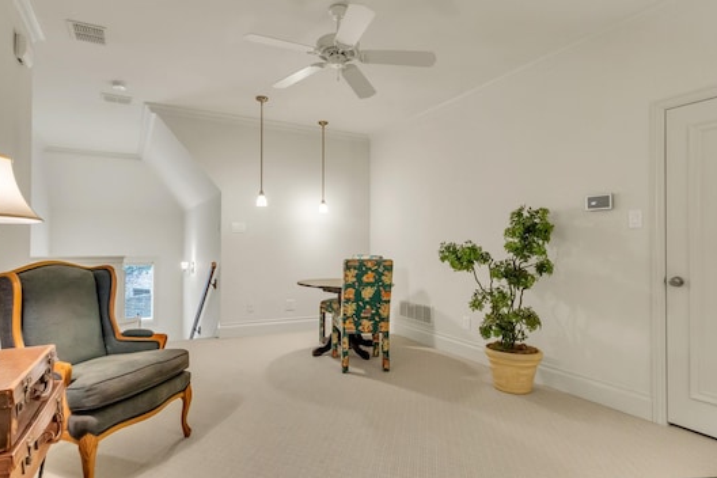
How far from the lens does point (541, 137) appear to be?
3.48 metres

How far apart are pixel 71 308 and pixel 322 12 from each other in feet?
7.94

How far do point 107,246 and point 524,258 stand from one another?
6961 mm

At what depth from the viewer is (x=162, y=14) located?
2595mm

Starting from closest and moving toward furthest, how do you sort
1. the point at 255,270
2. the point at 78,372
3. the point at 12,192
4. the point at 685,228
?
1. the point at 12,192
2. the point at 78,372
3. the point at 685,228
4. the point at 255,270

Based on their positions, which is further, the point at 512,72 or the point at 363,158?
the point at 363,158

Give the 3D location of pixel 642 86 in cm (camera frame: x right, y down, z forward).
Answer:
(190, -103, 283)

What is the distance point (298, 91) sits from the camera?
4.03 m

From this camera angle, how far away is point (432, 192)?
4643 millimetres

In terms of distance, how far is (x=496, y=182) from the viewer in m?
3.89

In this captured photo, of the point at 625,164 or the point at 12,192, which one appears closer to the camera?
the point at 12,192

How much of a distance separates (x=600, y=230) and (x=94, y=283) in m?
3.47

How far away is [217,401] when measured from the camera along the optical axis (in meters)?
2.88

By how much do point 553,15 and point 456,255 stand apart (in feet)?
5.94

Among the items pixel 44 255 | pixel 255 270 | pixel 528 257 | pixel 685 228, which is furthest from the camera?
pixel 44 255

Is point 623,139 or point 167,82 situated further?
point 167,82

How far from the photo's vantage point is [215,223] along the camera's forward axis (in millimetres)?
5175

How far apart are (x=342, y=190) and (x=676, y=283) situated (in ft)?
12.5

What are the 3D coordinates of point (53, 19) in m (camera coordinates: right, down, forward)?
(-2.11, -1.52, 2.60)

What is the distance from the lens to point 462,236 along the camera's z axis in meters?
4.23

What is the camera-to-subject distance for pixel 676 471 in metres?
2.15

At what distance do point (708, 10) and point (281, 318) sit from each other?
4.66 meters

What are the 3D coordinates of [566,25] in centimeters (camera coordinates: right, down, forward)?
(146, -151, 292)
